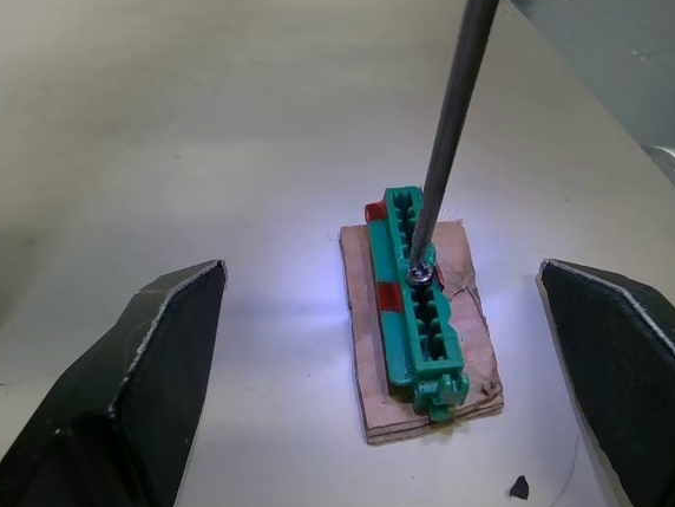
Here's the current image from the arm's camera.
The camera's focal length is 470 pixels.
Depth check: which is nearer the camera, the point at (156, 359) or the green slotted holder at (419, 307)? the point at (156, 359)
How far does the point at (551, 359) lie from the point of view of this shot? 0.091 m
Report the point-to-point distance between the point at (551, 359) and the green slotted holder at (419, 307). 0.029 m
